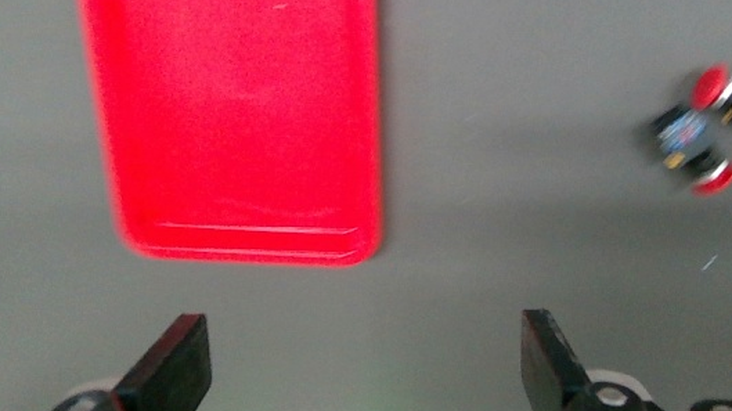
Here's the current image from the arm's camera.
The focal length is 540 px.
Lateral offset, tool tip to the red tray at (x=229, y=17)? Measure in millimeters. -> Left by 150 millimetres.
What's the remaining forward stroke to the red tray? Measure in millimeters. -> 345 millimetres.
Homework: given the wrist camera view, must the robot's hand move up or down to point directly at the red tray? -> Up.
